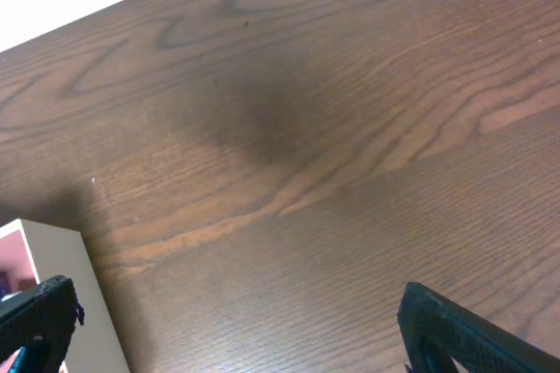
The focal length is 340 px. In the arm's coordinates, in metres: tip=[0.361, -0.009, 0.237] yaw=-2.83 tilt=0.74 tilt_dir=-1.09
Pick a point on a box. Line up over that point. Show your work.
Box: pixel (34, 250)
Spot straight below the gripper: (272, 294)
Error right in the image ≈ -0.193 m
Error up in the image ≈ 0.034 m
Image right, in the arm's axes = (cos(yaw), sin(yaw)) = (cos(-2.83), sin(-2.83)) = (-0.952, -0.307)
Image up, in the arm's axes = (-sin(yaw), cos(yaw)) = (0.307, -0.952)
Move = error right × image right + error up × image up = -0.193 × (-0.952, -0.307) + 0.034 × (0.307, -0.952) = (0.194, 0.027) m
Goal = tip + move = (0.361, -0.009) + (0.194, 0.027) = (0.555, 0.018) m
Distance to move = √(0.194² + 0.027²) = 0.196 m
Lined up already (within 0.02 m)? 0.196 ≥ 0.02, so no
